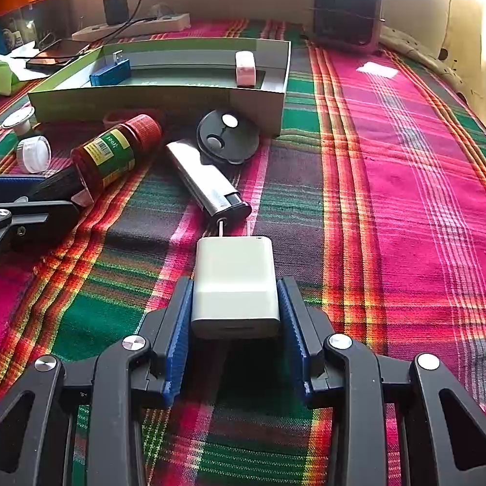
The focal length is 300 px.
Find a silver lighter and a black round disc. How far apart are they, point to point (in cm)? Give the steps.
Silver lighter: pixel (208, 179), depth ≈ 16.8 cm
Black round disc: pixel (228, 136), depth ≈ 18.8 cm
Gap in the image plane ≈ 3.2 cm
Depth gap = 18.8 − 16.8 = 2.0 cm
Total distance = √(gap in the image plane² + depth gap²) = √(3.2² + 2.0²) = 3.8 cm
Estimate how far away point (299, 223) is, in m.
0.157
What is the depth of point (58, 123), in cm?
24.4
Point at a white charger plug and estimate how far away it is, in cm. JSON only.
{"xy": [235, 288], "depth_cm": 10.9}
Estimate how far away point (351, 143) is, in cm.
21.0
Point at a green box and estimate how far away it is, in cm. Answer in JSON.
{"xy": [157, 101], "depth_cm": 21.3}
